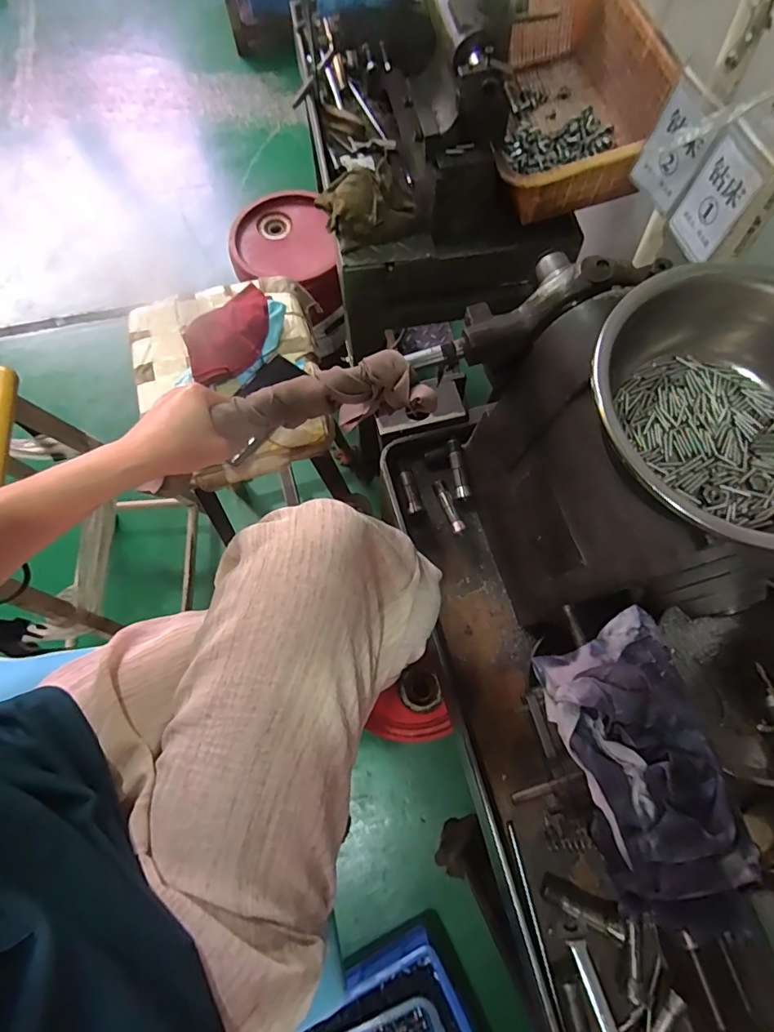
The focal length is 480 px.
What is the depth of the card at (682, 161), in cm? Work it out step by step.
Edges: (706, 90), (650, 199)
True size ≈ 11.6 cm
Apparent size = √((706 - 650)² + (199 - 90)²) = 123 px
Depth = focal length · true size / apparent size = 480 · 11.6 / 123 = 45.3 cm
